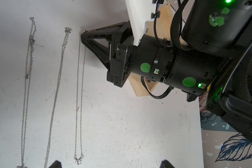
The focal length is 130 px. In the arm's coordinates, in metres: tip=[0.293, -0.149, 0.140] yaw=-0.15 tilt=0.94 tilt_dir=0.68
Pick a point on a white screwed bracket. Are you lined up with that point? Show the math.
White screwed bracket: pixel (137, 11)
Where the gripper would land if it went straight down: (51, 142)
Offset right in the picture: about 0.049 m
Offset up in the picture: about 0.151 m
Picture right, in the arm's axes = (cos(yaw), sin(yaw)) = (cos(-0.15), sin(-0.15)) = (0.989, -0.149)
Picture up, in the arm's axes = (-sin(yaw), cos(yaw)) = (0.149, 0.989)
Move = offset right * picture right + offset up * picture up = 0.049 * (0.989, -0.149) + 0.151 * (0.149, 0.989) = (0.071, 0.142) m
Goal = tip + move = (0.293, -0.149) + (0.071, 0.142) = (0.364, -0.007) m
Length of the move = sqrt(0.071^2 + 0.142^2) = 0.159 m
Lined up (within 0.02 m)? 0.159 >= 0.02, so no
